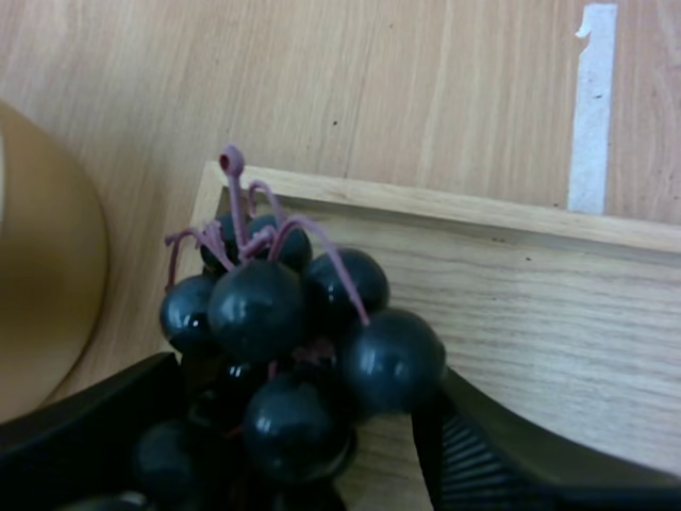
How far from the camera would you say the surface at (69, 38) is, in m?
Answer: 0.184
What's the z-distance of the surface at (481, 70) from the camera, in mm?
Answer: 158
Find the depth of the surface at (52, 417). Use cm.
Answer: 7.4
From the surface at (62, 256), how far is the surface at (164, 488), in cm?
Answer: 8.6
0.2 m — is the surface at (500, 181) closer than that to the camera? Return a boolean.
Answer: true
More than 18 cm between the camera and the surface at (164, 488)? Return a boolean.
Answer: false
